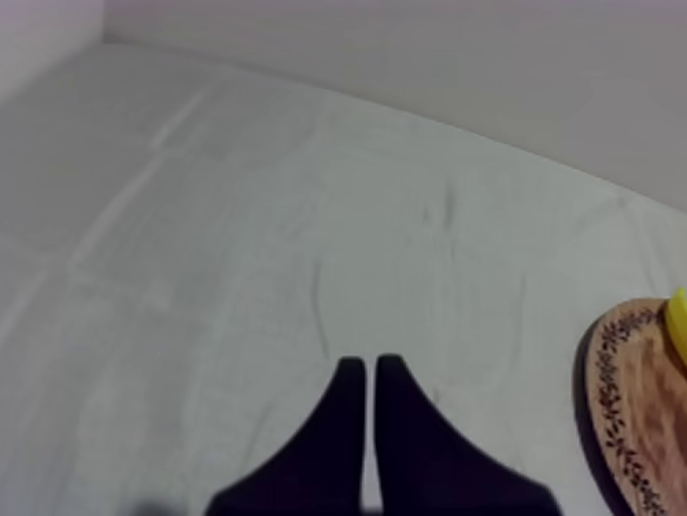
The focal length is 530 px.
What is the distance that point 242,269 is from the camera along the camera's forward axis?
0.395m

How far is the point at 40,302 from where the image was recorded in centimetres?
33.0

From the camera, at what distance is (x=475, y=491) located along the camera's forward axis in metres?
0.064

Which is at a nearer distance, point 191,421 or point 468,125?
point 191,421

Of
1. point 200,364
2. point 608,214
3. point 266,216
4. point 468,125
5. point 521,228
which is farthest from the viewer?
point 468,125

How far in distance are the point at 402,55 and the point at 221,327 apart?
42.8cm

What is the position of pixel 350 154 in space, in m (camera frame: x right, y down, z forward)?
(0.007, -0.107, 0.545)

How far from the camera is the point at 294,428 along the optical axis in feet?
1.004

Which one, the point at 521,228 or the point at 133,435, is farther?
the point at 521,228

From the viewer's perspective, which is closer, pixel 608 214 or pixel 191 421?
pixel 191 421

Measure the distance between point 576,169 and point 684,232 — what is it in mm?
182

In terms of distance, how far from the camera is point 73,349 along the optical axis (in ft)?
1.020

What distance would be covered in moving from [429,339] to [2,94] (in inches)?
20.72

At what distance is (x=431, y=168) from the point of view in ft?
1.841

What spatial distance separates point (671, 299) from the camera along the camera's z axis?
0.449 metres

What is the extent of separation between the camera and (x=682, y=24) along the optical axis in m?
0.517

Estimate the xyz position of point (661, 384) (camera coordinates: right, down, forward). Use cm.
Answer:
(27.2, 10.9, 38.6)

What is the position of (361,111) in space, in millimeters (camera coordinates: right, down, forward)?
(21, -176, 625)

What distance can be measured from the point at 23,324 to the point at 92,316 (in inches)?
2.01

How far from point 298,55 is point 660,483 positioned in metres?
0.603

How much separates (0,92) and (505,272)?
56.9 cm

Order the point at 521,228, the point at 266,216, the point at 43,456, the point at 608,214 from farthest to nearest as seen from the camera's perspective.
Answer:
1. the point at 608,214
2. the point at 521,228
3. the point at 266,216
4. the point at 43,456

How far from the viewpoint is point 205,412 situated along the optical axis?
0.994 ft
